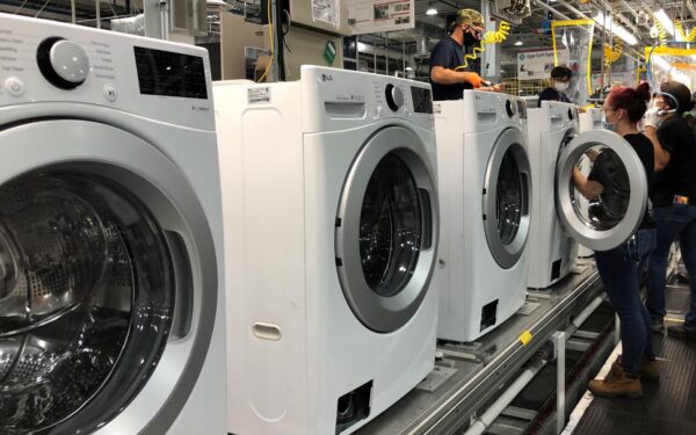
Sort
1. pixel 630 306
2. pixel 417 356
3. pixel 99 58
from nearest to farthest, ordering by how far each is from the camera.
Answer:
pixel 99 58 → pixel 417 356 → pixel 630 306

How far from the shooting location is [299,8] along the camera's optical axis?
2492 mm

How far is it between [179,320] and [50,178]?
38 cm

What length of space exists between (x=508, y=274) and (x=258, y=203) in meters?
1.54

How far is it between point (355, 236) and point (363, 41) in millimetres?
12232

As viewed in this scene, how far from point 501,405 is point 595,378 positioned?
1.40 meters

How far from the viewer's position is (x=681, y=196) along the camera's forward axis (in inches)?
159

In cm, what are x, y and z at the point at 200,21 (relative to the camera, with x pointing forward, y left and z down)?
(235, 56, -74)

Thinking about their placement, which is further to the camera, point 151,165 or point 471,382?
point 471,382

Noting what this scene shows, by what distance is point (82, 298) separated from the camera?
1310 mm

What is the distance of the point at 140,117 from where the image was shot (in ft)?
3.81

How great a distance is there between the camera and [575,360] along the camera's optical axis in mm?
3959

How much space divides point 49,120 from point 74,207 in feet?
0.92

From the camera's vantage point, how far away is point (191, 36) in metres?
2.33

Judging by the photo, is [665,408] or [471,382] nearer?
[471,382]

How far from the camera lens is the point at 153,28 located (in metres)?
2.25

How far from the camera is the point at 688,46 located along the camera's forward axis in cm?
897

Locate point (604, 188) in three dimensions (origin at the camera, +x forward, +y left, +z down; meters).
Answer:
(3.52, -1.46, -0.16)

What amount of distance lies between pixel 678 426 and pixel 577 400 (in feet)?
1.69

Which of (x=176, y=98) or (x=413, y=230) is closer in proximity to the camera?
(x=176, y=98)

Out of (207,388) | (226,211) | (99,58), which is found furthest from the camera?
(226,211)

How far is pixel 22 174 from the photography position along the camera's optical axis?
0.94m

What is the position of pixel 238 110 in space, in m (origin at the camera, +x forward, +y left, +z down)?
(1.76, 0.31, -0.30)
